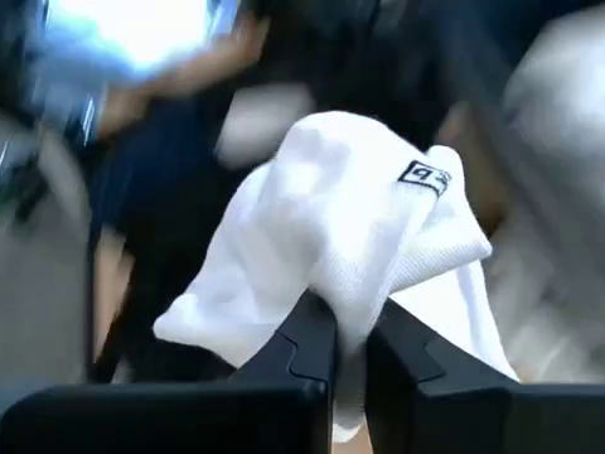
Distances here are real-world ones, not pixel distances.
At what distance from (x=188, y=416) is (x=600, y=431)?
1.39 inches

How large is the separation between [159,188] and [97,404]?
505 millimetres

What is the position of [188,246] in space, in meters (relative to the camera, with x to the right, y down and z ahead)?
(-0.127, 0.022, 0.455)

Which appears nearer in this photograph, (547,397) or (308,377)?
(547,397)

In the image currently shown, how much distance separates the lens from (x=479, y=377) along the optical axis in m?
0.058

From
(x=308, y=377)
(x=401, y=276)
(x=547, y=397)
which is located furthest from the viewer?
(x=401, y=276)

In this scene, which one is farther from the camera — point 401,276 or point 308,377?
point 401,276

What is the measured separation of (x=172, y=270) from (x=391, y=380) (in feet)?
1.359

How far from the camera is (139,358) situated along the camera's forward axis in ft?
1.390

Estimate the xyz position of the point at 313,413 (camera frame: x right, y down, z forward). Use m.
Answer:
(0.001, 0.016, 0.035)

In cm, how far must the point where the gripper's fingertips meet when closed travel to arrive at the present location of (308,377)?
5.1

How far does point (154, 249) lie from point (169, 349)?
0.397 feet

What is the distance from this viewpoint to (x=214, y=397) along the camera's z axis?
0.111 ft

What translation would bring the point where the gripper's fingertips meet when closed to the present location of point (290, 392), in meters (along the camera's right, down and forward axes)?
(-0.012, -0.005, -0.075)

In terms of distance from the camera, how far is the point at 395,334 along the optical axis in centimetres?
7.3

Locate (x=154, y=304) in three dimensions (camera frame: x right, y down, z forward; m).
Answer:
(-0.160, 0.084, 0.440)

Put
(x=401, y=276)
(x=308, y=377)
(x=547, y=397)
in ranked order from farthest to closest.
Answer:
(x=401, y=276) > (x=308, y=377) > (x=547, y=397)

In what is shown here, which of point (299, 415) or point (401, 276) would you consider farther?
point (401, 276)

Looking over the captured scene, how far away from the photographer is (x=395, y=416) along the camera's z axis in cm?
6.6

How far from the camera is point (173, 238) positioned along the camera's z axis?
1.533 feet

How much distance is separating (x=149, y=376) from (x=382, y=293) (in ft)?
1.286

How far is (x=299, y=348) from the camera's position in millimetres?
68

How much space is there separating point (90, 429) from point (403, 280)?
7.3 centimetres

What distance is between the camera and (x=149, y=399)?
0.034m

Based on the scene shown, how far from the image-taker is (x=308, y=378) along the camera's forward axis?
0.058m
